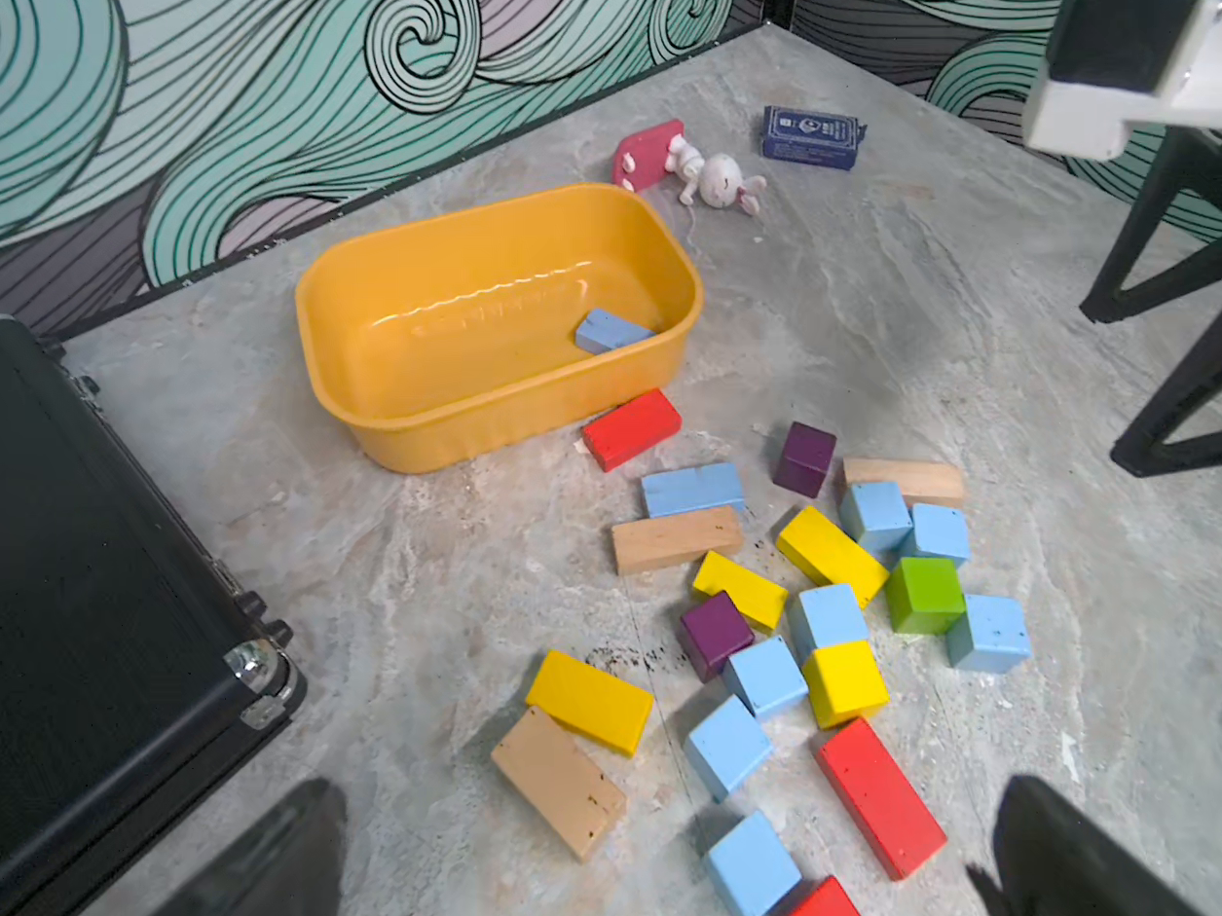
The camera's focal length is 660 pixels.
<question>If you slide a sheet of paper up over the printed photo from its bottom edge, which of the blue brick @ (x=760, y=673) or the blue cube @ (x=754, y=871) gets hidden first?</question>
<answer>the blue cube</answer>
<question>Is less or more of the black case @ (x=14, y=669) found on the photo's left half than on its right half?</question>
<answer>more</answer>
